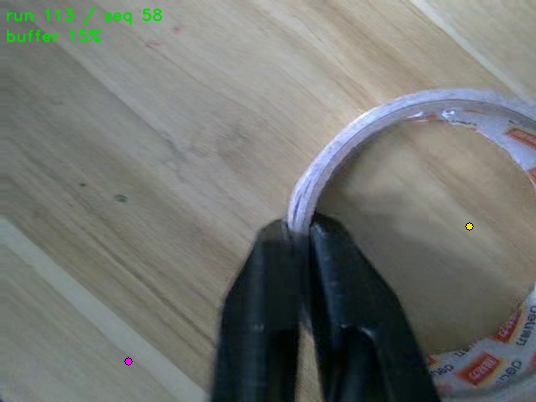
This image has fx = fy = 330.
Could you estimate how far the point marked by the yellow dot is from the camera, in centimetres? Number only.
10.7

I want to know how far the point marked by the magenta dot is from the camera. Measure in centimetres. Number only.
11.6

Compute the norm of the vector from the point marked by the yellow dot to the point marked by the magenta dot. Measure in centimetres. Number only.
12.4

